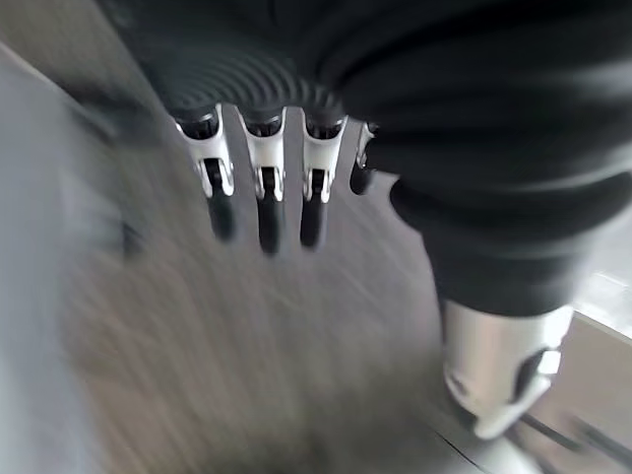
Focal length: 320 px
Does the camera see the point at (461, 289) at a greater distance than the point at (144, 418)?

no

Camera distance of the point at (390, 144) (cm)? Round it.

roughly 7 centimeters

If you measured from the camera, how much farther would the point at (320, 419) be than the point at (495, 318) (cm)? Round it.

roughly 83 centimeters

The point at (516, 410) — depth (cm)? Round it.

roughly 8 centimeters

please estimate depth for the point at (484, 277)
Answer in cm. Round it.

roughly 7 centimeters

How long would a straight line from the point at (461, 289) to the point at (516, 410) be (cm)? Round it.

roughly 4 centimeters

